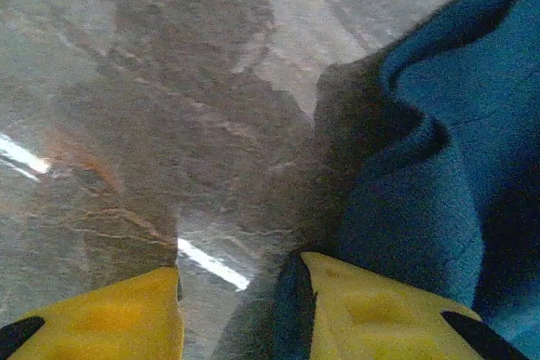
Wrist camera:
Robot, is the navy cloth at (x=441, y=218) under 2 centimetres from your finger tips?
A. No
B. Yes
A
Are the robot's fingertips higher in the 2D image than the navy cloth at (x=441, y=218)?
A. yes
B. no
B
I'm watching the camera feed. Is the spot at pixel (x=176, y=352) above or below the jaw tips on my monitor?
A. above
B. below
B
